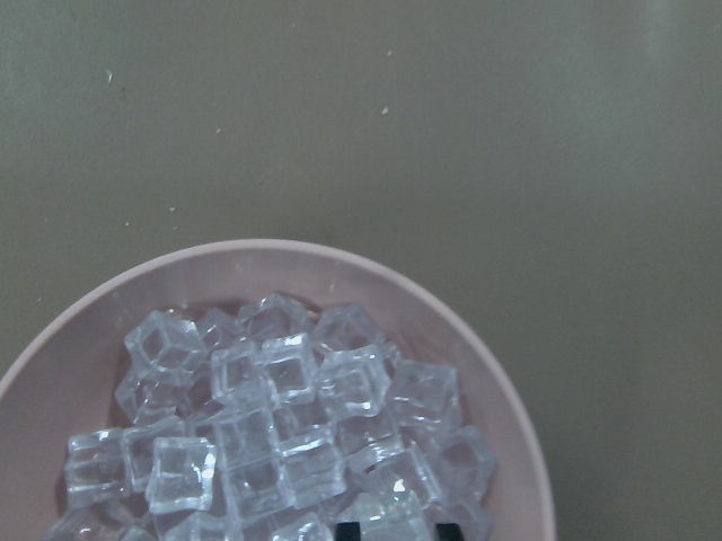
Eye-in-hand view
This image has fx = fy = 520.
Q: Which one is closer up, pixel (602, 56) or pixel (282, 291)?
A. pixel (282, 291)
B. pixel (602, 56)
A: A. pixel (282, 291)
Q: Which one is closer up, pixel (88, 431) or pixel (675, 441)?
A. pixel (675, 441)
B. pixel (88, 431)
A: B. pixel (88, 431)
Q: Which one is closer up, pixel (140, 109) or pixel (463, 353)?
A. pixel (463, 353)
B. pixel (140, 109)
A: A. pixel (463, 353)
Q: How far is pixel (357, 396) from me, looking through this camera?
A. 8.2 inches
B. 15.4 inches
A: A. 8.2 inches
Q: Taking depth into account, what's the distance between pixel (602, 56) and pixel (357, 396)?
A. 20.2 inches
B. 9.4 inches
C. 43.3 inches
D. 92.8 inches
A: B. 9.4 inches
